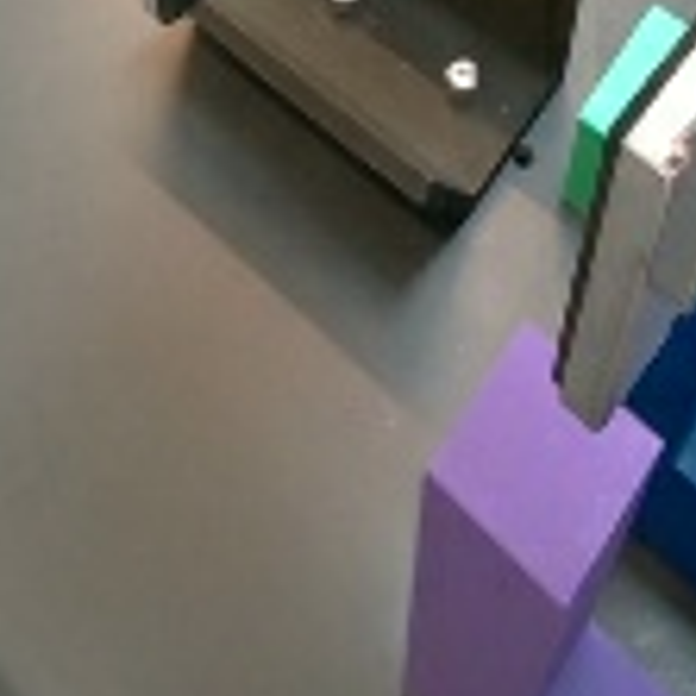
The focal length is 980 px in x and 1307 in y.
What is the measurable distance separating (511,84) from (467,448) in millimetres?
180

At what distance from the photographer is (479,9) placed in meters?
0.34

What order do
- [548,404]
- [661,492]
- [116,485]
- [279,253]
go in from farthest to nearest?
[279,253], [116,485], [661,492], [548,404]

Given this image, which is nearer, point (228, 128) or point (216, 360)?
point (216, 360)

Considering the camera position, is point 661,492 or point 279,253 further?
point 279,253

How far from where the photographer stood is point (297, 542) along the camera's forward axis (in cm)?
27.3

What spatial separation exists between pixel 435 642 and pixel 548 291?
0.385 feet

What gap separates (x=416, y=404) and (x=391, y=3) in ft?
0.39

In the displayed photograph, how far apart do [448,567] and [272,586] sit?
3.70 inches

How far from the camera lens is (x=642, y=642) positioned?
0.854ft

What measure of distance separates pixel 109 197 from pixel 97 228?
1.0 cm

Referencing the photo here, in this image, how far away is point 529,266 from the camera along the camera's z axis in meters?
0.31

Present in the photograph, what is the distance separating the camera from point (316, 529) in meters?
0.27

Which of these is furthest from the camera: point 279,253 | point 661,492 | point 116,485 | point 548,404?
point 279,253

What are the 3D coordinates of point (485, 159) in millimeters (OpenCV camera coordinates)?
(44, -46, 316)

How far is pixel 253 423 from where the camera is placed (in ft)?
0.94

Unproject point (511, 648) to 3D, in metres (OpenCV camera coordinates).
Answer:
(0.031, 0.042, 0.184)

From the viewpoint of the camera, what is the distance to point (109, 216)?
318 mm

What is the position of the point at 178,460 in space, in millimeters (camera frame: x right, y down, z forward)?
(-49, 25, 283)

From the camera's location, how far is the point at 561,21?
316 mm

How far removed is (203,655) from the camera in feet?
0.85

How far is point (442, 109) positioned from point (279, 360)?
8.6cm

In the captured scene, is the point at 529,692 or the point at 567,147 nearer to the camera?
the point at 529,692
